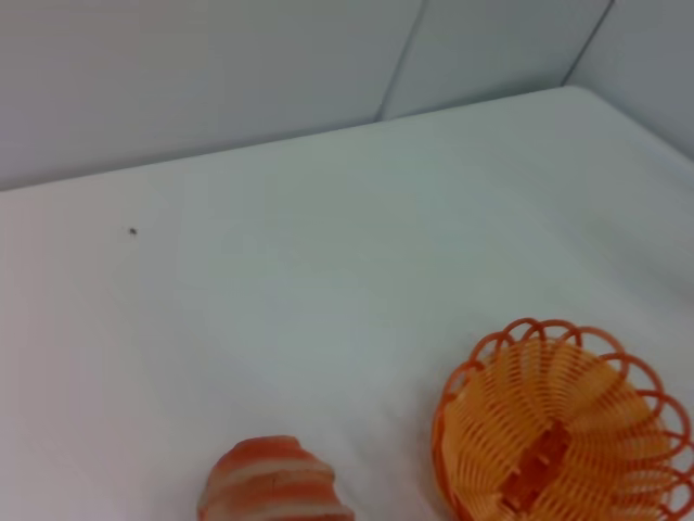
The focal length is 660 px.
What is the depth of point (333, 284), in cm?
42.6
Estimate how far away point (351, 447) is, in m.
0.342
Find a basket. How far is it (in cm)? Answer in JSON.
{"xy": [607, 413], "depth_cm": 39.3}
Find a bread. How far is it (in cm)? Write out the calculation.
Pixel: (272, 488)
Edge pixels: (208, 478), (333, 478)
Span in the image = 333 − 208 = 125 px
Real span ≈ 5.3 cm
Distance from the camera = focal length × real span / span in the image = 660 × 5.3 / 125 = 28.0 cm
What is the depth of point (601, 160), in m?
0.701
